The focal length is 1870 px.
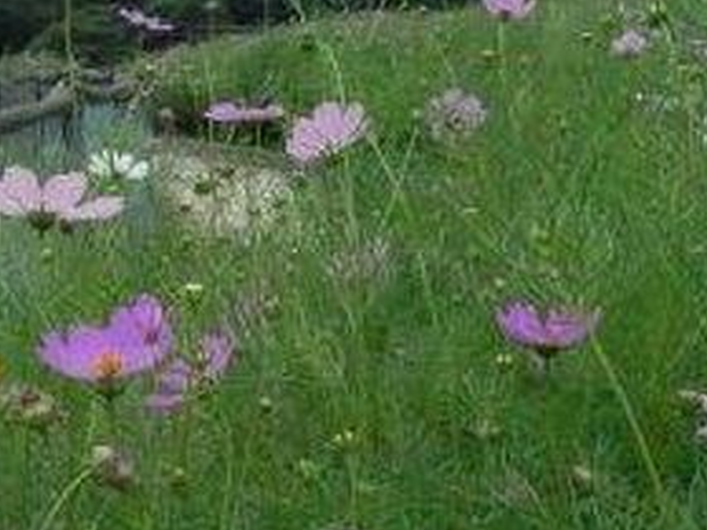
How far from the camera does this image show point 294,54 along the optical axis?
190 inches

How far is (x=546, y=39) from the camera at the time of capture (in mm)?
4097

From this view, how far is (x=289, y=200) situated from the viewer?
231 cm

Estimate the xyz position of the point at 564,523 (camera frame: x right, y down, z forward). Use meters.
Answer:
(0.15, 0.19, 1.37)

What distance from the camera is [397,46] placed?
4239 mm

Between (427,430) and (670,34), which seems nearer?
(427,430)

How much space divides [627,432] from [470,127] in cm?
68

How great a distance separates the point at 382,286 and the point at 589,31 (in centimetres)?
207

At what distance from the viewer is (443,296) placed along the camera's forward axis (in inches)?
77.9

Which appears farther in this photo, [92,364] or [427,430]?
[427,430]

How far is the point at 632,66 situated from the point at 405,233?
1271mm

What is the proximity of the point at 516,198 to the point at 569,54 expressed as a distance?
161cm

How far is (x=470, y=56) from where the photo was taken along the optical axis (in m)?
4.02

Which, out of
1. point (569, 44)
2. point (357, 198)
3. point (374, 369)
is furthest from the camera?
point (569, 44)

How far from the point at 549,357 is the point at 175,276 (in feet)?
2.10

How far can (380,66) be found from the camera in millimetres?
3968

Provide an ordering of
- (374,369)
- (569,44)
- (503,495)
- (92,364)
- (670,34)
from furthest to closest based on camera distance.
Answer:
(569,44) > (670,34) > (374,369) > (503,495) > (92,364)

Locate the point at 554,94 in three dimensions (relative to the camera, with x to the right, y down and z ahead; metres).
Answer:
(0.33, -0.28, 3.16)

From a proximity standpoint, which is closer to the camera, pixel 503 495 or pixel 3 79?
pixel 503 495

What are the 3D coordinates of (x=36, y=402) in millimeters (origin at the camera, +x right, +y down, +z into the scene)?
(-180, 78, 1055)

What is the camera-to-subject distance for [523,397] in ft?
5.18

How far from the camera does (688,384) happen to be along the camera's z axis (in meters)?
1.61

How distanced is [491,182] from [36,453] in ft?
3.07
